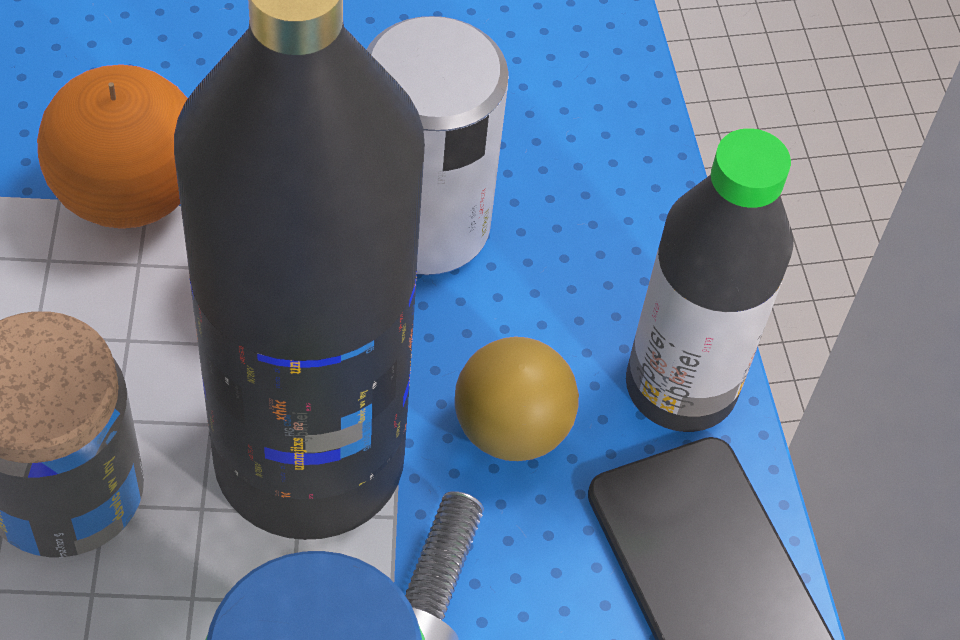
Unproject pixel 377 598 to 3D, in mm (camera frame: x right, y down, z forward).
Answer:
(-37, 100, 646)

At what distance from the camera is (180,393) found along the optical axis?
0.839 m

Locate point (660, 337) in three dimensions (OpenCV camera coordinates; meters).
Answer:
(0.080, 0.008, 0.795)

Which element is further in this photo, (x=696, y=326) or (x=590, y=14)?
(x=590, y=14)

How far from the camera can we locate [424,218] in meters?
0.838

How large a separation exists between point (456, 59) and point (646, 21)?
0.710 feet

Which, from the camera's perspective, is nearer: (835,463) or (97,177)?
(97,177)

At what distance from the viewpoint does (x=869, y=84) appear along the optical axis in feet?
7.169

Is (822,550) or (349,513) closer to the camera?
(349,513)

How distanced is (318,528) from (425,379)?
3.87 inches

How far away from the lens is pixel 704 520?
81.3cm

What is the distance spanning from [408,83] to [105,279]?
0.190 metres

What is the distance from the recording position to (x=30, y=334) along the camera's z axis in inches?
28.84

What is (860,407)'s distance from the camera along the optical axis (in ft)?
4.978

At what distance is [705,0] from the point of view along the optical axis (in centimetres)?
224.2

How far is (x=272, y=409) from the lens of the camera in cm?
70.6

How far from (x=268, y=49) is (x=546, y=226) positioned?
1.154 feet
